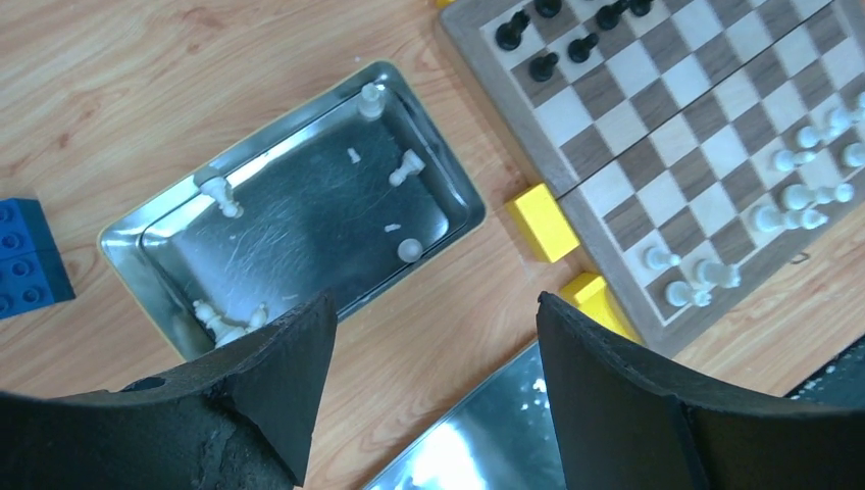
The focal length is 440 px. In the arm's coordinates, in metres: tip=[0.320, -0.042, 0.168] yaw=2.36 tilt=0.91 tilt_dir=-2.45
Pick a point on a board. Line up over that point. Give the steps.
Board: at (656, 125)
Going straight down, the gripper lands at: (407, 276)
Error right in the picture ≈ 0.172 m
Error up in the picture ≈ 0.108 m
Picture right, in the arm's axes = (cos(yaw), sin(yaw)) = (cos(2.36), sin(2.36)) = (-0.710, 0.704)
Picture up, in the arm's axes = (-sin(yaw), cos(yaw)) = (-0.704, -0.710)
Move = error right × picture right + error up × picture up = 0.172 × (-0.710, 0.704) + 0.108 × (-0.704, -0.710) = (-0.198, 0.044) m
Goal = tip + move = (0.320, -0.042) + (-0.198, 0.044) = (0.122, 0.002) m
Length of the move = √((-0.198)² + 0.044²) = 0.203 m
Lined up already (within 0.02 m)? 0.203 ≥ 0.02, so no
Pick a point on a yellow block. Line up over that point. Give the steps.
Yellow block: at (532, 208)
Going straight down, the gripper lands at: (407, 276)
Error right in the picture ≈ 0.082 m
Error up in the picture ≈ 0.046 m
Picture right, in the arm's axes = (cos(yaw), sin(yaw)) = (cos(2.36), sin(2.36)) = (-0.710, 0.704)
Picture up, in the arm's axes = (-sin(yaw), cos(yaw)) = (-0.704, -0.710)
Move = error right × picture right + error up × picture up = 0.082 × (-0.710, 0.704) + 0.046 × (-0.704, -0.710) = (-0.091, 0.025) m
Goal = tip + move = (0.320, -0.042) + (-0.091, 0.025) = (0.229, -0.017) m
Length of the move = √((-0.091)² + 0.025²) = 0.094 m
Lined up already (within 0.02 m)? 0.094 ≥ 0.02, so no
